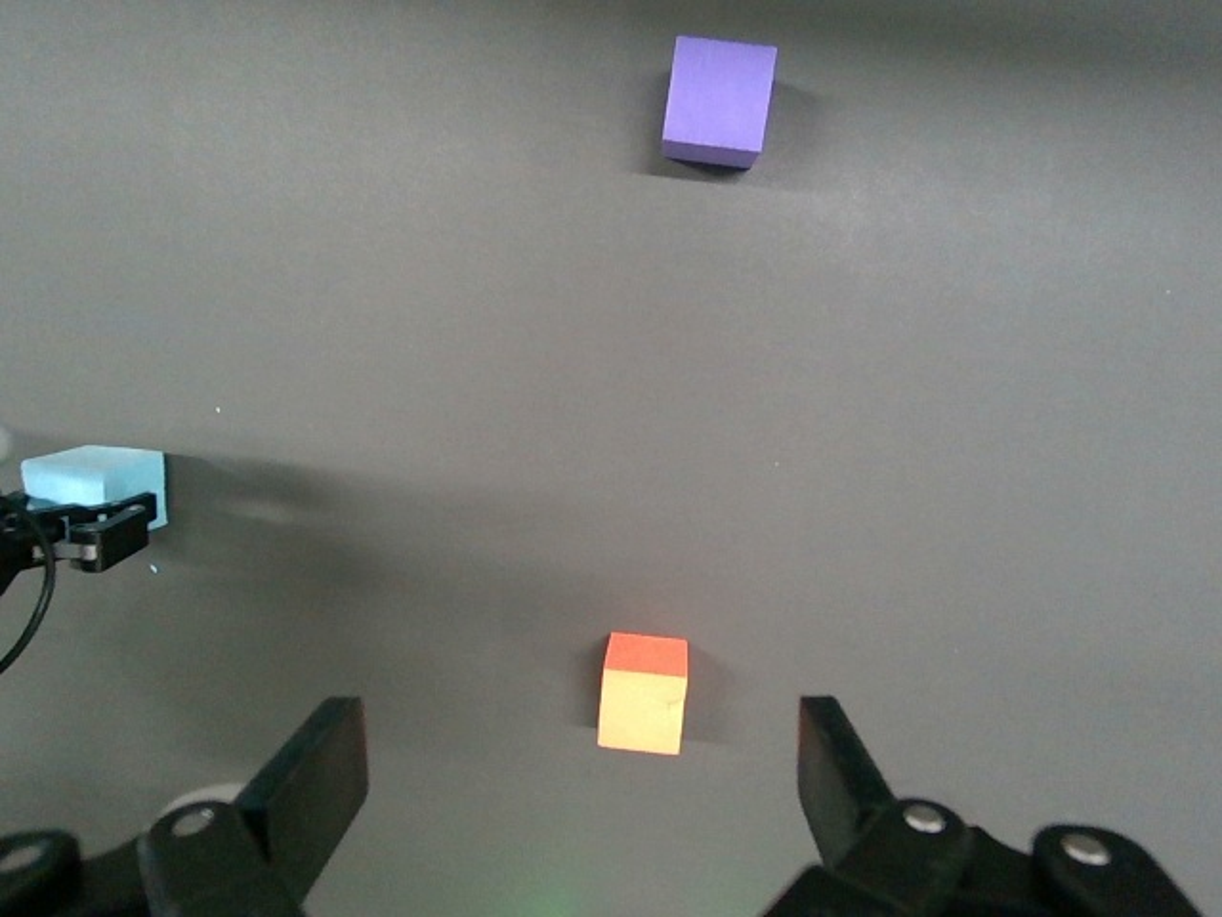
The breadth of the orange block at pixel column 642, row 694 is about 0.062 m.
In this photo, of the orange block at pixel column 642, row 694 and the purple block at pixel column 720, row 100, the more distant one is the orange block.
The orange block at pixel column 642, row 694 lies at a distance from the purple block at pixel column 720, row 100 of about 0.397 m.
